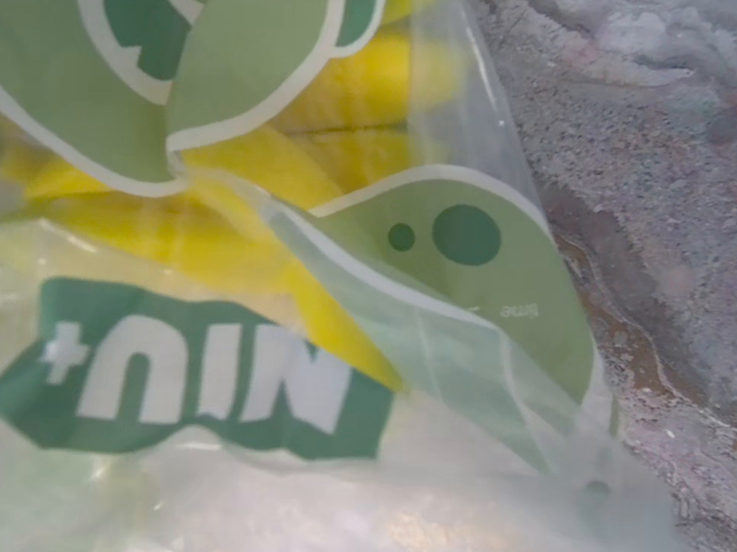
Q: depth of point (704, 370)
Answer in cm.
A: 19.4
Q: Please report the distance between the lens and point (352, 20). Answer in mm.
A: 204
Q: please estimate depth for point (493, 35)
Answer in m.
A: 0.223
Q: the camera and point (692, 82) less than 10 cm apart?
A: No
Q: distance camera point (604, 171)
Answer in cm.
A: 20.9
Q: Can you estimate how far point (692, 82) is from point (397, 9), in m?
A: 0.117
